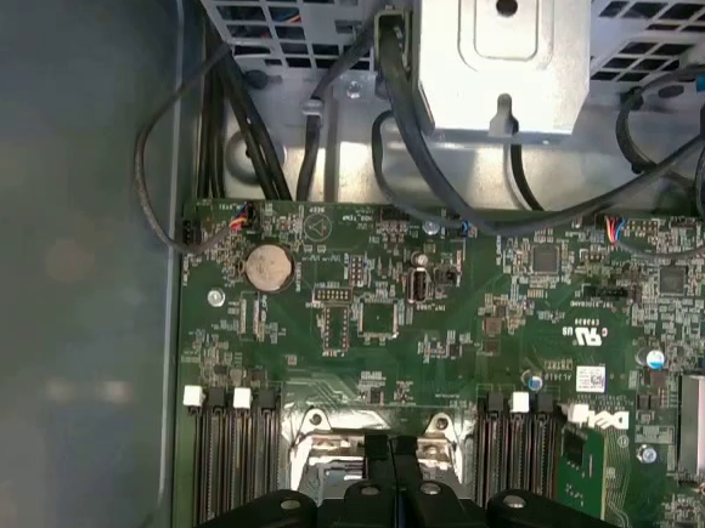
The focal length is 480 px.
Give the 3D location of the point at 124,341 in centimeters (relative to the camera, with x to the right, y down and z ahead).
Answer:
(-8.1, 2.8, 17.2)

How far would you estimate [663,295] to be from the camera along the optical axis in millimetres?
212

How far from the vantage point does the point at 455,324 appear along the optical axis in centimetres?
21.3

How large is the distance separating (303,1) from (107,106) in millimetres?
75

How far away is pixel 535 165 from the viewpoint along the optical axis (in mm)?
227

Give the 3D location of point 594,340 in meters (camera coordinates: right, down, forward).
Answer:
(0.109, 0.034, 0.212)

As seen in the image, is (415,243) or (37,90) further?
(415,243)

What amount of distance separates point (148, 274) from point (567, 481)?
7.48 inches

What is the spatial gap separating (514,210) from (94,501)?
19.4 cm

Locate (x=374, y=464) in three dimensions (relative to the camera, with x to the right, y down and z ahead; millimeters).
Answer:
(6, 57, 136)

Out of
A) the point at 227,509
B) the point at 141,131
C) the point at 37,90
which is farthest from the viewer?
the point at 227,509

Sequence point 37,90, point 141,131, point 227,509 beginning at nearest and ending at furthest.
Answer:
1. point 37,90
2. point 141,131
3. point 227,509

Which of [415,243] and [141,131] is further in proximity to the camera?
[415,243]

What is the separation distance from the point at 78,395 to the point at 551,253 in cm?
18.9

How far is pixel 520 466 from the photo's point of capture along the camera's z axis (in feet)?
0.683

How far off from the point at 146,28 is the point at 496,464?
0.227m

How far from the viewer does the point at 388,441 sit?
153 mm

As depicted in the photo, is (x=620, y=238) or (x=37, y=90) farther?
(x=620, y=238)

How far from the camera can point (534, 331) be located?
0.697 ft

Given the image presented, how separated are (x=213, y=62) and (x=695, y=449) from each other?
263 mm

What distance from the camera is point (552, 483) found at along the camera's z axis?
20.5cm

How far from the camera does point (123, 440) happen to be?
174mm

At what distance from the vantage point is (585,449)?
18.6cm
